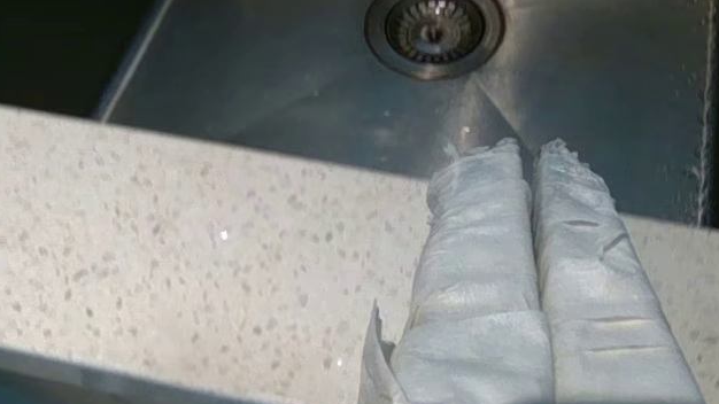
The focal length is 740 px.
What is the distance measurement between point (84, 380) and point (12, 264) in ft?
0.168

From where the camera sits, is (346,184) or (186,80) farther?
(186,80)

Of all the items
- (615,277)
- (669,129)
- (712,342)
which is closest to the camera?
(615,277)

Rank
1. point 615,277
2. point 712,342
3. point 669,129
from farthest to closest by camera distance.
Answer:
1. point 669,129
2. point 712,342
3. point 615,277

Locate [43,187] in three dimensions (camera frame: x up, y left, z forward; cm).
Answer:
(0.6, 12.3, 31.0)

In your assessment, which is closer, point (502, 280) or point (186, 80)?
point (502, 280)

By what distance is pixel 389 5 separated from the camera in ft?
2.117

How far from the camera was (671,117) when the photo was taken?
55.0cm

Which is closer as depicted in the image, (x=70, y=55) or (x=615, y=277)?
(x=615, y=277)

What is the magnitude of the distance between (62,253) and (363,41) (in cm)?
38.9

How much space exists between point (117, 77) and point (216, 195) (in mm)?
378

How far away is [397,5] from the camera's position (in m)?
0.644

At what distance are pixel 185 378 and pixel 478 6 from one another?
46.7cm

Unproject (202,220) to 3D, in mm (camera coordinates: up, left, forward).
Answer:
(-7, 58, 292)

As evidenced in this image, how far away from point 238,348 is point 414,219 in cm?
7.8

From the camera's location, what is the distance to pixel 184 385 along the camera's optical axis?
0.260m

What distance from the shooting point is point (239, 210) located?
0.291 m

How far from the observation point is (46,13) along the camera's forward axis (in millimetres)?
554

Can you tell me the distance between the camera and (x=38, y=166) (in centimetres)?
31.5

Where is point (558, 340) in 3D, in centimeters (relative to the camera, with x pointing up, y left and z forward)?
(-1.7, -2.5, 8.9)

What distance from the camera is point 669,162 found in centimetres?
53.2

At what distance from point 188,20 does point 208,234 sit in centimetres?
42.4

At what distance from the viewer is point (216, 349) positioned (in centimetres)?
26.4
